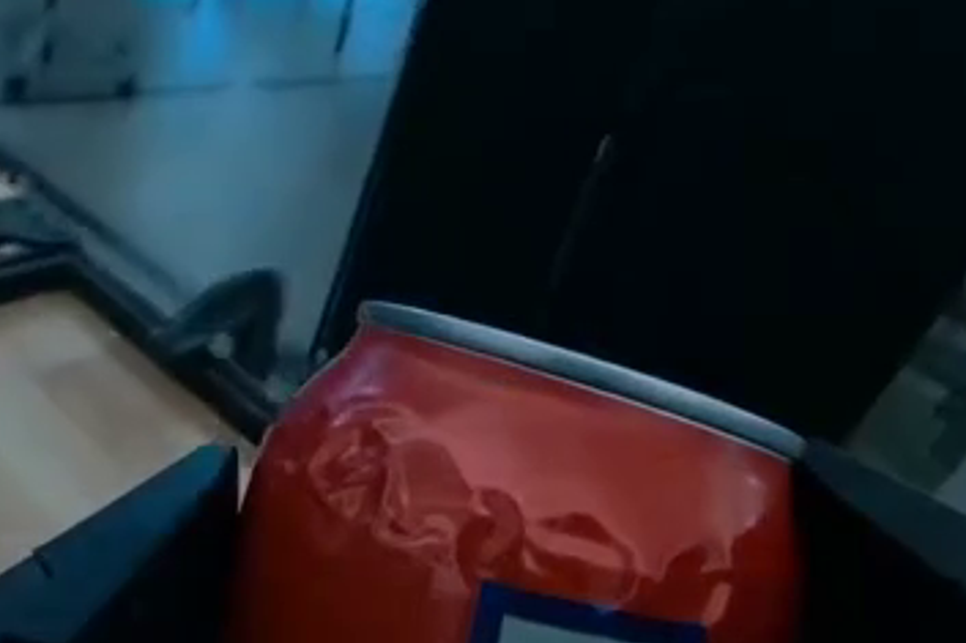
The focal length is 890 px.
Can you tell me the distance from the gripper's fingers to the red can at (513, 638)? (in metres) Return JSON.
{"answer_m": 0.04}
